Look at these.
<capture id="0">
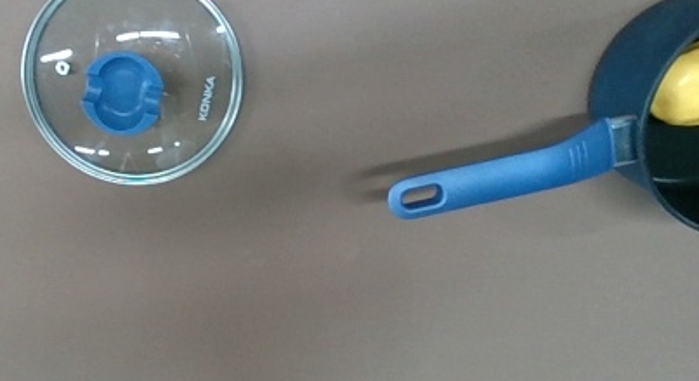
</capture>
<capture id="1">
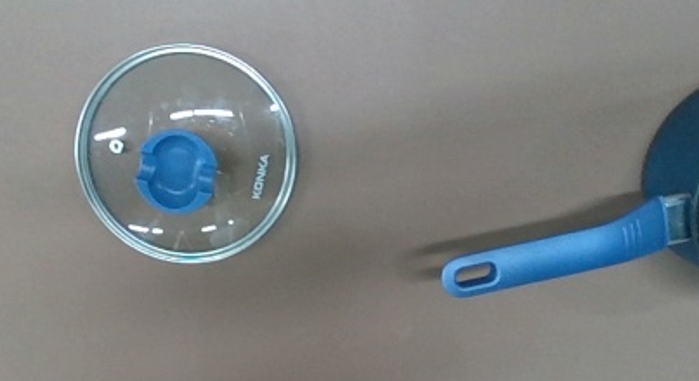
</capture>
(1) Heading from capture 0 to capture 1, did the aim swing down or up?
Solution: Up.
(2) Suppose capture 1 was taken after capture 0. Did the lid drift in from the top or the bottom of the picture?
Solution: The top.
